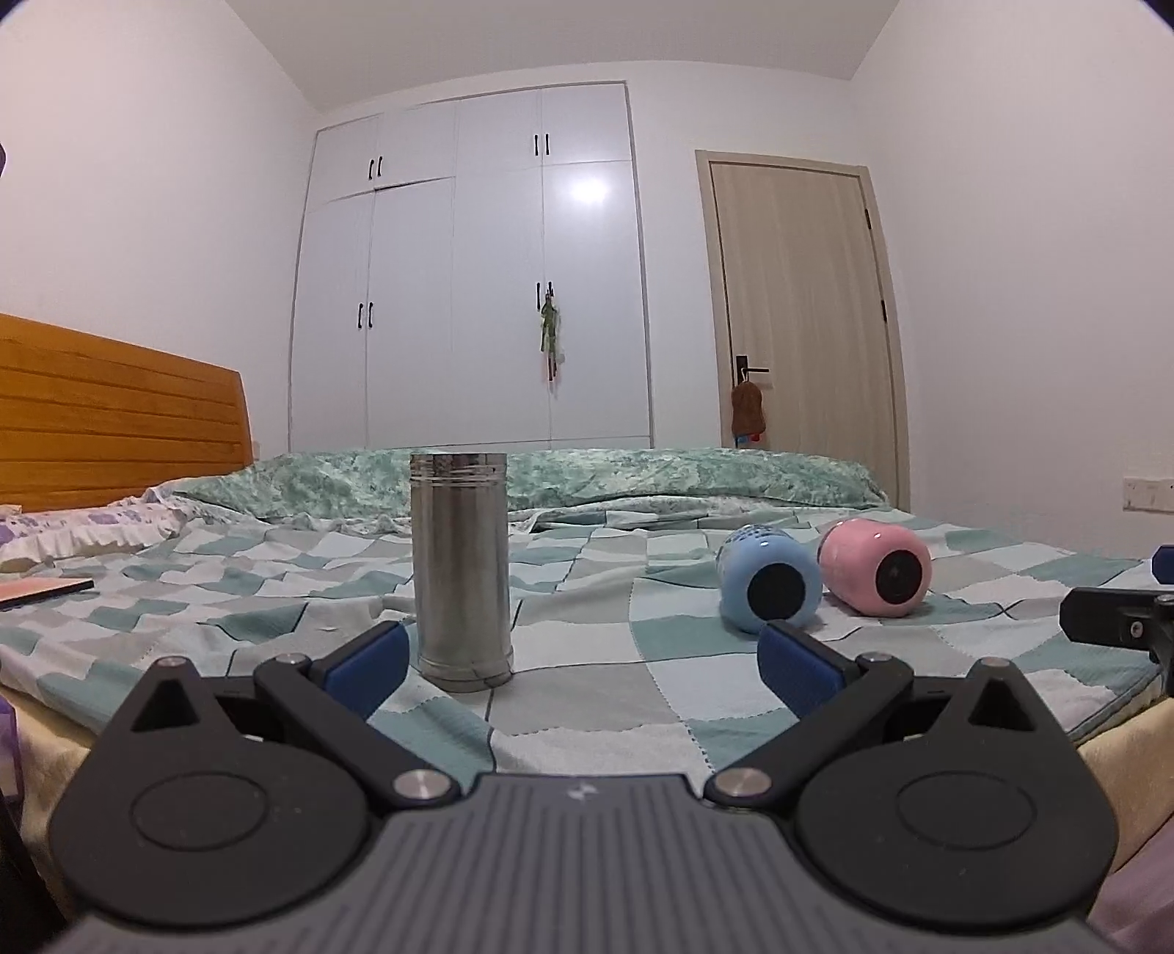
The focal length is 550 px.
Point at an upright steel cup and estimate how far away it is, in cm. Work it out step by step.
Pixel: (461, 569)
Opposite edges: (413, 573), (508, 570)
Span in the image = √((508 - 413)² + (573 - 570)²) = 95 px
True span ≈ 6.1 cm
Distance from the camera = focal length × true span / span in the image = 550 × 6.1 / 95 = 35.3 cm
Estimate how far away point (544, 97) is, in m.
2.32
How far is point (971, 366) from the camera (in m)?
1.80
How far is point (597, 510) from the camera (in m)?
1.11
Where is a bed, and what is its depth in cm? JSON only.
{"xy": [587, 704], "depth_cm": 29.5}
